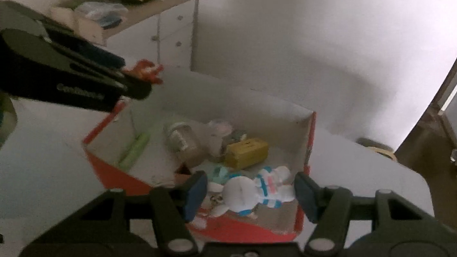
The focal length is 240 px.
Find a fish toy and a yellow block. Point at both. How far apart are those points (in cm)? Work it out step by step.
Fish toy: pixel (146, 70), depth ≈ 19.3 cm
Yellow block: pixel (246, 153), depth ≈ 35.4 cm
Gap across the image ≈ 12.6 cm
Depth gap = 35.4 − 19.3 = 16.1 cm
Straight-line distance = √(gap across the image² + depth gap²) = √(12.6² + 16.1²) = 20.4 cm
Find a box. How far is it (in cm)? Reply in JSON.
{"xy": [304, 152], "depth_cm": 32.3}
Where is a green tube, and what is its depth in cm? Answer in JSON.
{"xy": [135, 150], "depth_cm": 35.6}
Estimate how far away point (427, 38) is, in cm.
78.9
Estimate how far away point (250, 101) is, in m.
0.384
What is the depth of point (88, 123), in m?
0.385
